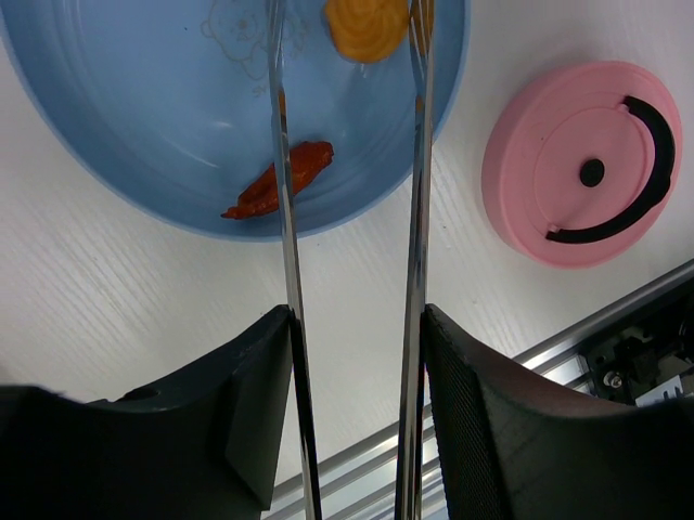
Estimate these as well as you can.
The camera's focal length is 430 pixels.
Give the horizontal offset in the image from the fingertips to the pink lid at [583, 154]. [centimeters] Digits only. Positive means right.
+13.3
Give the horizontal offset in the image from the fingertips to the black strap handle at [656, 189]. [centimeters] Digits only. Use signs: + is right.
+15.6
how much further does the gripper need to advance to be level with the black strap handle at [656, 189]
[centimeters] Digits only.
8.9
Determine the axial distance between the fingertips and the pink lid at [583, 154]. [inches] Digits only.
4.9
